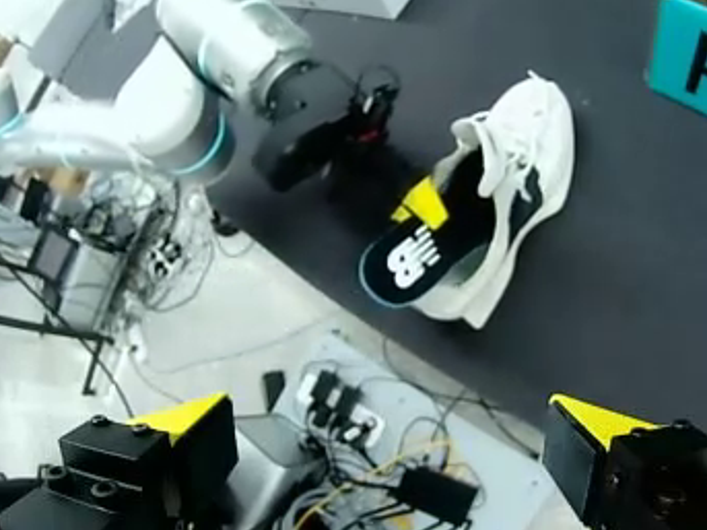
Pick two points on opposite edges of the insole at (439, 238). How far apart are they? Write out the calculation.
Real size: about 5.8 cm
Endpoints: (415, 212), (462, 264)
Size in pixels = sqrt((462 - 415)^2 + (264 - 212)^2) = 70 px
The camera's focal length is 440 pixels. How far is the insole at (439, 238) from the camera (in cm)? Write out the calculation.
Depth = focal length * real size / size in pixels = 440 * 5.8 / 70 = 36.5 cm
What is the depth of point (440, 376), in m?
1.128
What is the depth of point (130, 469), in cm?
6.3
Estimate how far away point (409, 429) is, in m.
1.084
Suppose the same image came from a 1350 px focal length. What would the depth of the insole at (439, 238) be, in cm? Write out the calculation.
Depth = focal length * real size / size in pixels = 1350 * 5.8 / 70 = 111.9 cm
